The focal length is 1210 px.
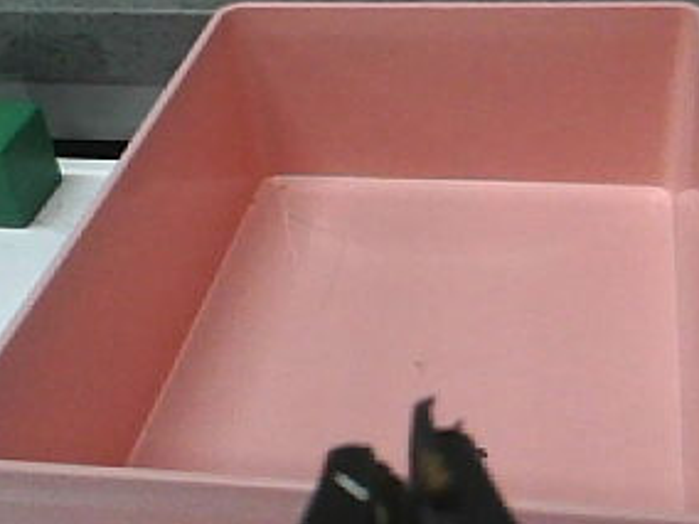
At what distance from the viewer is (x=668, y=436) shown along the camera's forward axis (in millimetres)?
482

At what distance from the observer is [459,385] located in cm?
51.7

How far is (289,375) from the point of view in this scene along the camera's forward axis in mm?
530

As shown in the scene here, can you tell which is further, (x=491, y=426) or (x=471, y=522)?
(x=491, y=426)

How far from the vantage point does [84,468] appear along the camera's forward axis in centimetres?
35.9

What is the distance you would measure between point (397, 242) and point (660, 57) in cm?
15.7

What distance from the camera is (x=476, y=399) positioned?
50.8 cm

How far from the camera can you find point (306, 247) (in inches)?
23.91

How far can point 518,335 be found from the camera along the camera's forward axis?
53.9cm

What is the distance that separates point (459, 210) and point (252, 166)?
11.2 centimetres

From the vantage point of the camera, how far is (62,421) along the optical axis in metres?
0.443

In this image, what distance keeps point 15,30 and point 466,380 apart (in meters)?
0.321

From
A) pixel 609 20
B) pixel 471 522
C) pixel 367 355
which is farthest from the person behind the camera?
pixel 609 20

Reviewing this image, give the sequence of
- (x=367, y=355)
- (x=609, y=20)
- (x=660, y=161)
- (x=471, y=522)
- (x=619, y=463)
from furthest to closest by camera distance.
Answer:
(x=660, y=161)
(x=609, y=20)
(x=367, y=355)
(x=619, y=463)
(x=471, y=522)

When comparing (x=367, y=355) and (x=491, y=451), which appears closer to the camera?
(x=491, y=451)

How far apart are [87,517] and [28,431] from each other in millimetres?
61

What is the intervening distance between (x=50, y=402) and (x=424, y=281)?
0.667 feet

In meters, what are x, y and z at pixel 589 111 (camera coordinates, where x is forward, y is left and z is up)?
(0.604, -0.121, 0.076)

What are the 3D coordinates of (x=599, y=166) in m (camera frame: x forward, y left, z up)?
(0.622, -0.129, 0.050)

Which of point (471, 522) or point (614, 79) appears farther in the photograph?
point (614, 79)

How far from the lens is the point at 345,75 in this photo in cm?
61.7

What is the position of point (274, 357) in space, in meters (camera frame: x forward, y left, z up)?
(0.540, 0.033, -0.042)

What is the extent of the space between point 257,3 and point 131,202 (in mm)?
157
